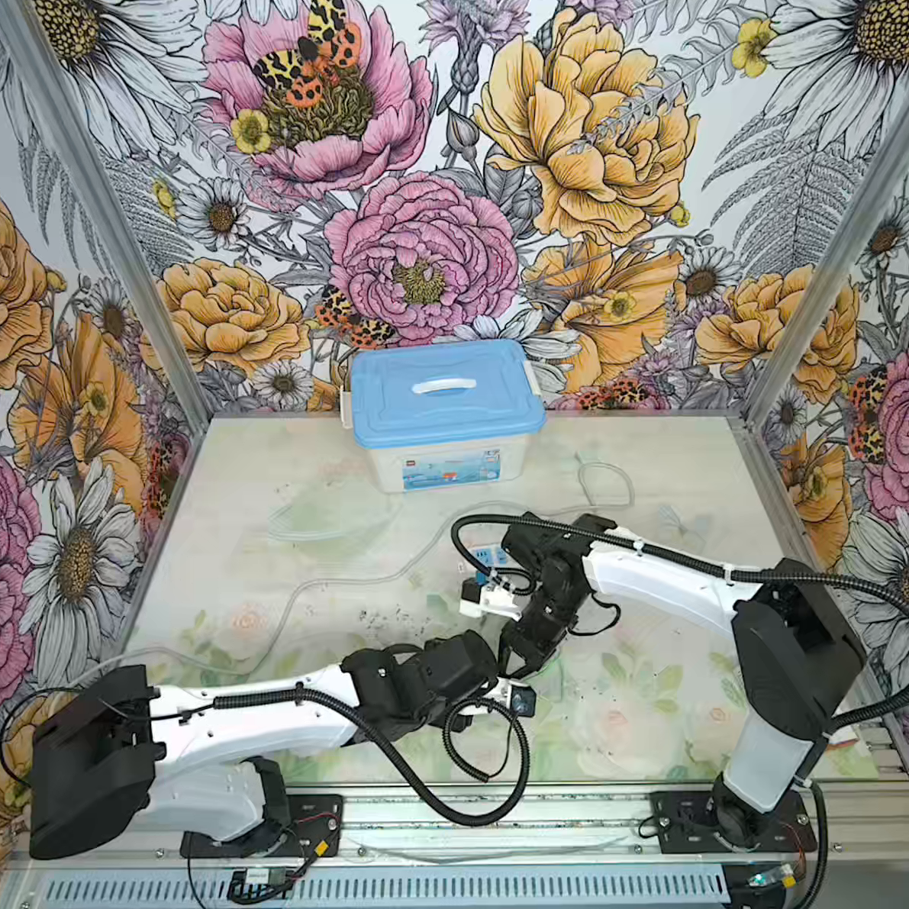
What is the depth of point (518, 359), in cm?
108.7
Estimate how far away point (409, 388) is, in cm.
103.7
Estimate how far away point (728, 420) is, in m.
1.255
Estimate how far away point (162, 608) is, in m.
0.958
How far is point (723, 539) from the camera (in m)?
1.039
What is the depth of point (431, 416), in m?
0.996
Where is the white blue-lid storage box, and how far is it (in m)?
(428, 415), 0.999 m
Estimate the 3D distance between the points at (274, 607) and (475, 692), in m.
0.463
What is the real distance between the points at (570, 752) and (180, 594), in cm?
66.8
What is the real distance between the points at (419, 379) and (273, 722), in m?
0.662
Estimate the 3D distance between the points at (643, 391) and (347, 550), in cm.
70.6
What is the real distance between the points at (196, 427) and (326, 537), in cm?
45.1
